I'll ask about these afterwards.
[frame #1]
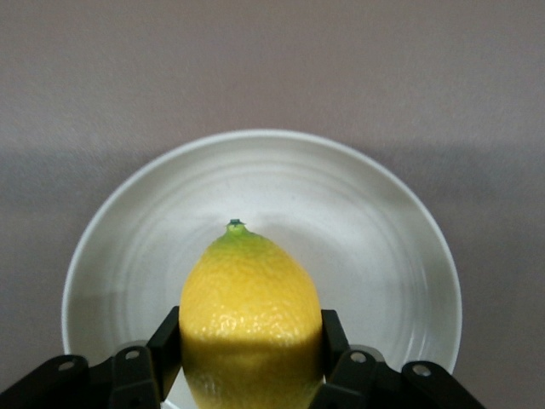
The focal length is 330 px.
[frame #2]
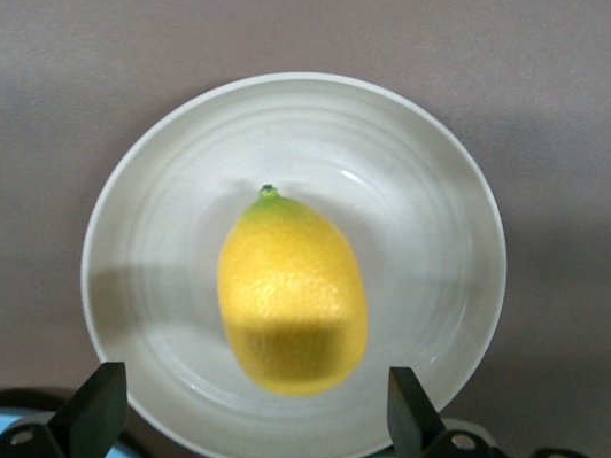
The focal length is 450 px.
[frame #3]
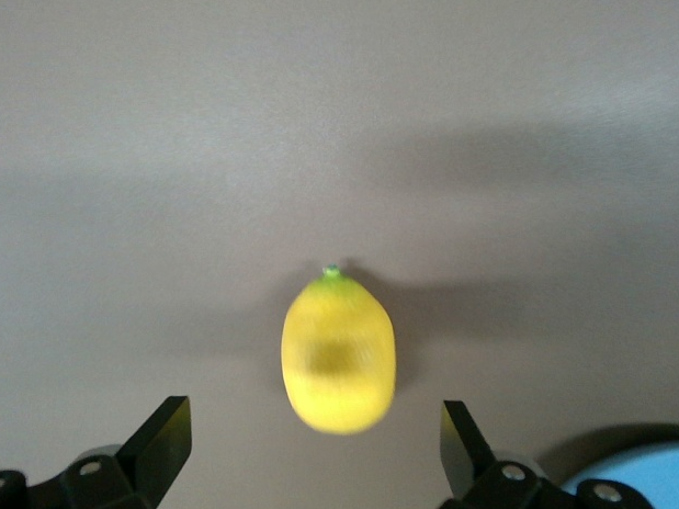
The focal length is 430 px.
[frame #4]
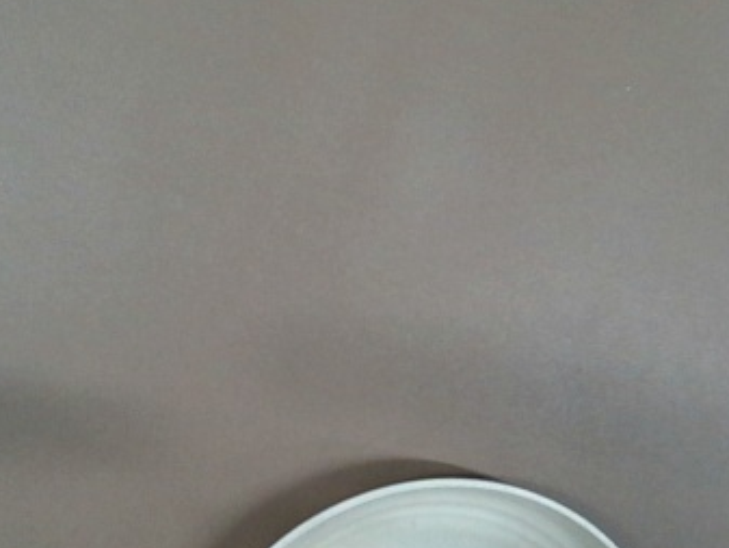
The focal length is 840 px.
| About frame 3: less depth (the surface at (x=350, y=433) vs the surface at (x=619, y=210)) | The surface at (x=619, y=210) |
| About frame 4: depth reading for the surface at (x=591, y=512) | 34 cm |
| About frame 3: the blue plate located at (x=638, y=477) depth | 25 cm |
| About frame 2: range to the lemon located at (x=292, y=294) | 17 cm |
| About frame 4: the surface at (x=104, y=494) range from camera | 31 cm |
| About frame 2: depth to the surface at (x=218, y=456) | 22 cm |
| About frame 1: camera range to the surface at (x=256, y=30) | 17 cm |
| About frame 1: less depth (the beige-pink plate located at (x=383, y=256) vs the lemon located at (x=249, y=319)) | The lemon |
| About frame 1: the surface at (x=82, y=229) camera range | 18 cm |
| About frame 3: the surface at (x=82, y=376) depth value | 29 cm |
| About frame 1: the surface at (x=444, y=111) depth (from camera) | 18 cm |
